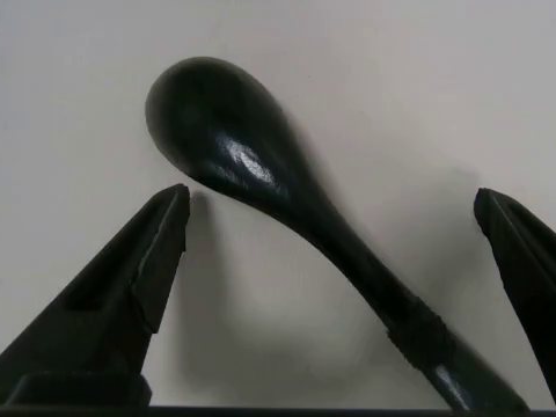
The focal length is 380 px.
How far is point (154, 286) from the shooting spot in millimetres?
95

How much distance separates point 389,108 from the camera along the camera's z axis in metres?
0.12

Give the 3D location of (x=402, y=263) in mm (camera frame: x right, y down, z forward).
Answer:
(39, 17, 116)

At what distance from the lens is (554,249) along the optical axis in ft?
0.28

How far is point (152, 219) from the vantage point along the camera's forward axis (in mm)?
102

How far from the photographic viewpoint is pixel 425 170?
120mm

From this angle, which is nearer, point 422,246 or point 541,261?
point 541,261

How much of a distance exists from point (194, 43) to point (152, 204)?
5.7cm

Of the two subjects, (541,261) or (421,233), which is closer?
(541,261)

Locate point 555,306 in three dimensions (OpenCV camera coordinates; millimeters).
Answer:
(61, 22, 78)

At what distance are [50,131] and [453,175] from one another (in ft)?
0.43

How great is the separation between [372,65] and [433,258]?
68 mm

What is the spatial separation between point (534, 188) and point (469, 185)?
0.075 ft

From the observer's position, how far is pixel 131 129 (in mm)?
123

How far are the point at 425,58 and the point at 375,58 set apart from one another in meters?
0.02

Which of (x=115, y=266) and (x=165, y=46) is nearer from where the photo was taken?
(x=115, y=266)

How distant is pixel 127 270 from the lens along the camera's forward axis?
0.09 meters

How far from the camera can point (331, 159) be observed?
0.12m

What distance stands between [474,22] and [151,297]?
139 millimetres

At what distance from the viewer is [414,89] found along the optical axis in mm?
125

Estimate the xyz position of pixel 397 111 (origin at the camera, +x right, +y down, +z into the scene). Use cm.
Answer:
(4.0, -3.2, 12.3)
